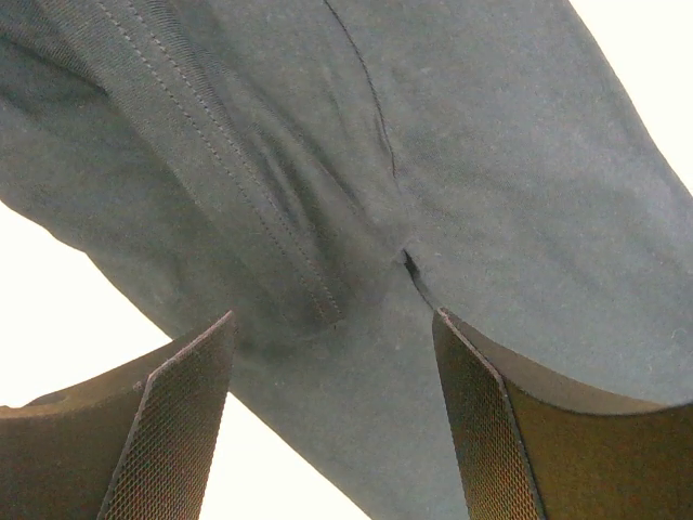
> distance from the spot at (230, 47) to the spot at (533, 335)? Give it in millimeters. Roughly is fine. Say it as you would aloud.
one hundred eighty-eight millimetres
> camera to the spot at (26, 353) distance pls
Give it in millimeters. Roughly is fine. Say it as you would aloud.
one hundred seventy-three millimetres
> Between the spot at (533, 335) and the spot at (76, 150), which is nearer the lens?
the spot at (76, 150)
> camera to the spot at (230, 47) distance pls
Give it in millimeters. Roughly is fine. Say it as you would aloud.
one hundred fifty-six millimetres
> From where this photo was taken, how far away is the spot at (237, 310)? Give it in millimeters. Roughly is fine. Say it as you would aloud.
one hundred seventy-seven millimetres
> In this image, is the spot at (282, 191) over 89 millimetres away from the camera? Yes or no?
yes
